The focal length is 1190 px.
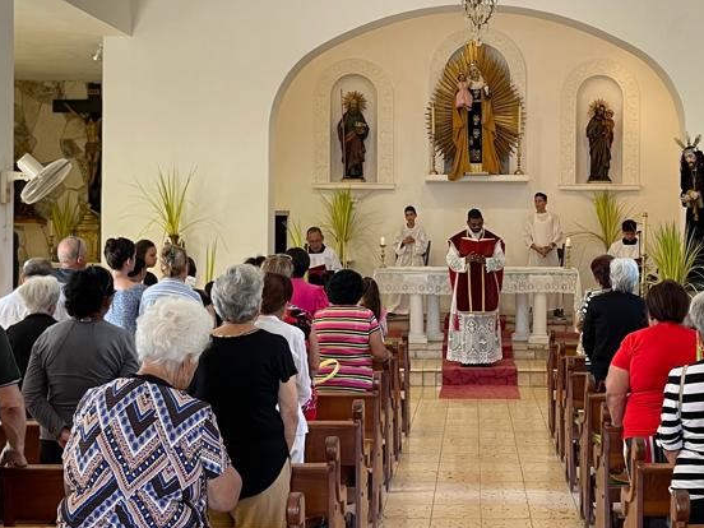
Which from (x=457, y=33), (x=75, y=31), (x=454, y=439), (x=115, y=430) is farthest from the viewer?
(x=457, y=33)

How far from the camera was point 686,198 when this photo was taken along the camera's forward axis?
38.8ft

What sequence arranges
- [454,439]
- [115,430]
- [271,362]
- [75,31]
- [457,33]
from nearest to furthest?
1. [115,430]
2. [271,362]
3. [454,439]
4. [75,31]
5. [457,33]

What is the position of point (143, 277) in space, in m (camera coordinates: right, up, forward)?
(-1.35, -0.08, 7.99)

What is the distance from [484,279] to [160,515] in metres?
9.92

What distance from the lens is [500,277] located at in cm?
1298

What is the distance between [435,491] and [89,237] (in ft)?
33.7

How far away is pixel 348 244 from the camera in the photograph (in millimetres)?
16332

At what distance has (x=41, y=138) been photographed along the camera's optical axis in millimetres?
17130

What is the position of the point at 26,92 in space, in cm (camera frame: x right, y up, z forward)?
(-452, 240, 1716)

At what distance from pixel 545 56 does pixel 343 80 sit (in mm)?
2809

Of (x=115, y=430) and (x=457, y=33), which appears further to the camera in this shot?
(x=457, y=33)

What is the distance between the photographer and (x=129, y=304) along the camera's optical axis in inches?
270

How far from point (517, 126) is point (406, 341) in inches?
265

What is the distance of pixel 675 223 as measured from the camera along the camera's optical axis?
1582 cm

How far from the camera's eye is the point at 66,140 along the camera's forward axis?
56.0ft

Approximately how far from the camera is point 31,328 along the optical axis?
17.6 ft

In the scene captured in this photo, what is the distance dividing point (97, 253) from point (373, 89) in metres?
4.26

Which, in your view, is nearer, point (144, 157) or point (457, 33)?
point (144, 157)

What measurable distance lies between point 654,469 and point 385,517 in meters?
2.97

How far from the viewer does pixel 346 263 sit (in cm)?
1625

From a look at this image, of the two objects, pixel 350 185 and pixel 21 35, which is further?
pixel 350 185

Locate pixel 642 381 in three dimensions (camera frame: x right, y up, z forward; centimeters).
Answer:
(128, -52, 518)
